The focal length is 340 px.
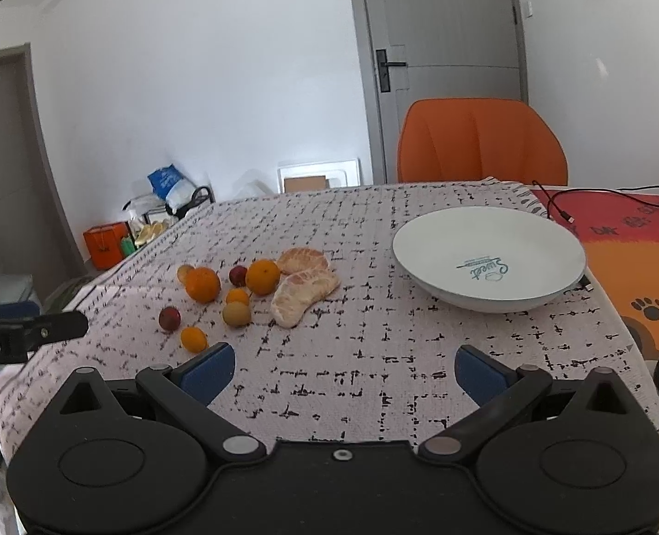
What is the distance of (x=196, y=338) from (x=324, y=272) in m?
0.15

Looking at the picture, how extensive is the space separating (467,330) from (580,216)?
353 mm

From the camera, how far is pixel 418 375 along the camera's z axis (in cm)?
24.2

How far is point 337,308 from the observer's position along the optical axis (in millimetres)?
333

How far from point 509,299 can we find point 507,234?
167mm

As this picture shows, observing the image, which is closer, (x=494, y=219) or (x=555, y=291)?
(x=555, y=291)

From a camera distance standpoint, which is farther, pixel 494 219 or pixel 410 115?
pixel 410 115

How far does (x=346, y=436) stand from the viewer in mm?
206

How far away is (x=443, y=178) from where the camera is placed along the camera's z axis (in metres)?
0.82

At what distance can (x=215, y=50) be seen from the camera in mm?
1614

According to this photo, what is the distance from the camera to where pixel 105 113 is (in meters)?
1.88

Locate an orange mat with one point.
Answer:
(646, 282)

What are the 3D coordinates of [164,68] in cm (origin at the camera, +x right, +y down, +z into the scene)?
(-103.6, -122.2, 169.7)

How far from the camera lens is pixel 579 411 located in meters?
0.06

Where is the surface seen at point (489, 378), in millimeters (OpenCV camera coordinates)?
(51, 35, 97)

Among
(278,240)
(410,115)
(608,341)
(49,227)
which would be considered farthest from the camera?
(49,227)

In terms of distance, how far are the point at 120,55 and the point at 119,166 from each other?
2.655 feet

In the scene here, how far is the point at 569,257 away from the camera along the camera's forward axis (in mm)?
289
